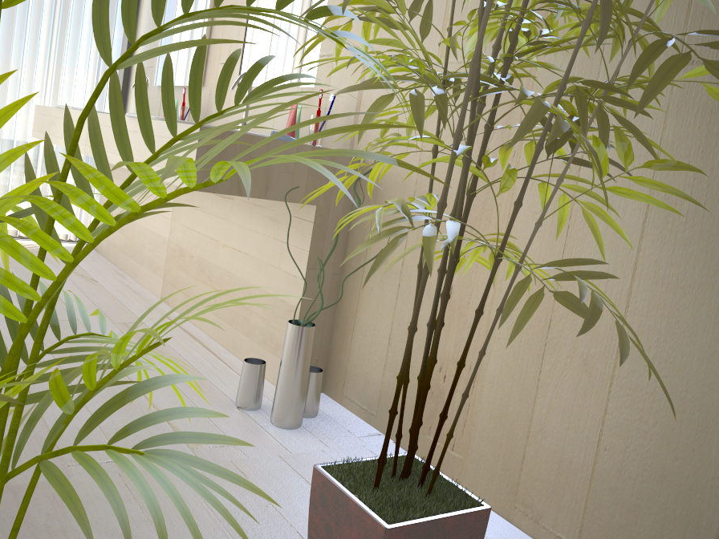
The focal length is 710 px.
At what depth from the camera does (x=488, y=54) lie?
1.76 m

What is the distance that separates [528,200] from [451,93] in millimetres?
416

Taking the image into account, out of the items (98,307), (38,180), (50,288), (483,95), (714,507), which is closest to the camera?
(38,180)

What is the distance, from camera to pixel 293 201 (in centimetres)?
210

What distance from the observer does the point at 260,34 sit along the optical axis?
2841 millimetres

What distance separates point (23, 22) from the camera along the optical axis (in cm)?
378

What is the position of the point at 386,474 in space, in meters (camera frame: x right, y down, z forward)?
(0.04, 0.32, 1.12)

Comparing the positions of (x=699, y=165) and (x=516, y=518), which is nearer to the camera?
(x=699, y=165)

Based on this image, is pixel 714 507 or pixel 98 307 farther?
pixel 98 307

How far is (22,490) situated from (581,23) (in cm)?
133

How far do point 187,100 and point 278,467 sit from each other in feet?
7.41

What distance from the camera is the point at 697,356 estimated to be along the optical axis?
1289 mm

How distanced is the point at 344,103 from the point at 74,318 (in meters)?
1.60

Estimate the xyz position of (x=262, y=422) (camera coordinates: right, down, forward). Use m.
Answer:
(-0.27, 0.42, 1.98)

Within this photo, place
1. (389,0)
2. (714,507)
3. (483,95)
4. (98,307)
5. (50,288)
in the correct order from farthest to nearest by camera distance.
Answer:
(98,307), (714,507), (389,0), (483,95), (50,288)

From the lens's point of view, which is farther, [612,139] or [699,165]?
[612,139]

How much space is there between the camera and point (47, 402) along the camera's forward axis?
2.32 ft

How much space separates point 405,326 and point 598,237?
0.83 m

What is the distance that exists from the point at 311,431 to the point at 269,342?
451mm

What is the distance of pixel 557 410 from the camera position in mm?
1541

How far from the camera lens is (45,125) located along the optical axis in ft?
11.7

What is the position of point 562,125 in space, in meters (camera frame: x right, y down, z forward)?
(0.22, -0.16, 0.77)

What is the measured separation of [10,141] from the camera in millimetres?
3873
